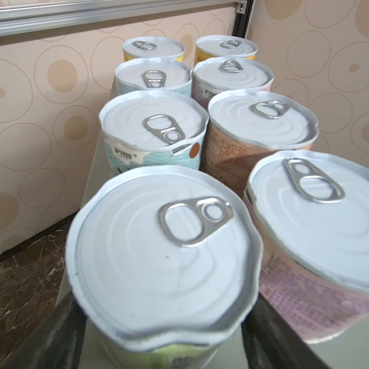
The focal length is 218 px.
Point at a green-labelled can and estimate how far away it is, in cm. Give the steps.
Position in the image: (165, 260)
Edge pixels: (66, 266), (260, 266)
Size in the image = 260 - 66 = 194 px
True size ≈ 6.8 cm
Distance = focal length × true size / size in the image = 218 × 6.8 / 194 = 7.6 cm
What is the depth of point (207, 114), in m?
0.153
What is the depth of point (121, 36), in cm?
46.4
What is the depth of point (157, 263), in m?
0.077
